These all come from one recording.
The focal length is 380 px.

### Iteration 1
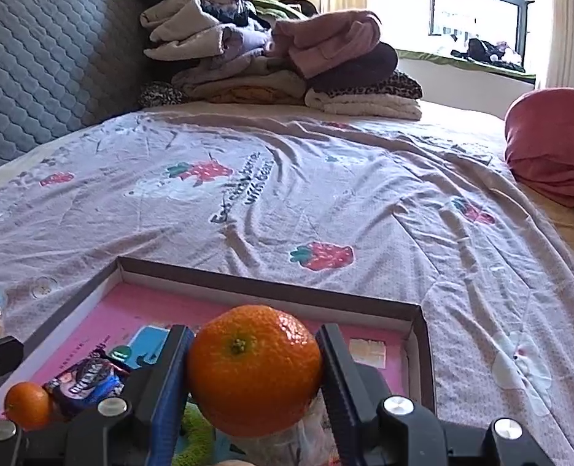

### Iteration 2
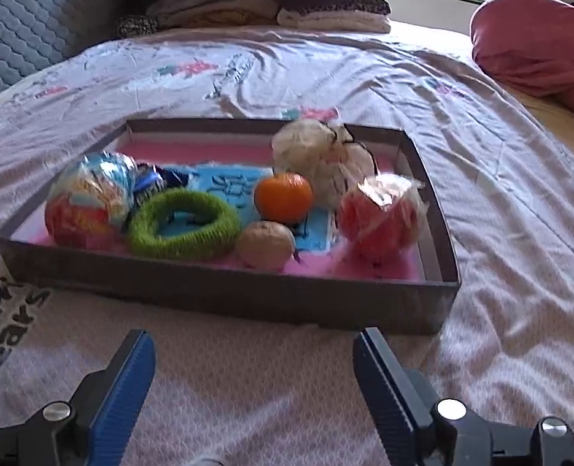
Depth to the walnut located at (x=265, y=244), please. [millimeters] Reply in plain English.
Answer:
I'd say 218mm.
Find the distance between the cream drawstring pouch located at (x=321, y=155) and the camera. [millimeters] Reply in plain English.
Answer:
Around 297mm.
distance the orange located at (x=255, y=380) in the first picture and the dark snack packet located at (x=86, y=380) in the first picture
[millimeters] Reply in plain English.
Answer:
roughly 197mm
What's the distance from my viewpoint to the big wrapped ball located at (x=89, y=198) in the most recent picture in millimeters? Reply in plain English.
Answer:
Depth: 205mm.
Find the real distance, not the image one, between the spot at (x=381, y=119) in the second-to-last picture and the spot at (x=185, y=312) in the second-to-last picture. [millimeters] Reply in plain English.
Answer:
Best guess: 987mm.
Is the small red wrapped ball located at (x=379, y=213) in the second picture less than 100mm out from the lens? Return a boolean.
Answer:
false
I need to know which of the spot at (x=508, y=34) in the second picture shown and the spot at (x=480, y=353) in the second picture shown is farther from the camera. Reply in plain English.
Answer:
Farther: the spot at (x=508, y=34) in the second picture shown
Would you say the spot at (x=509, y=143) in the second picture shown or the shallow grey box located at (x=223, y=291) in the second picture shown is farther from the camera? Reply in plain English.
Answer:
That's the spot at (x=509, y=143) in the second picture shown.
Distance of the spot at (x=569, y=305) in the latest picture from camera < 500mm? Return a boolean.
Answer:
true
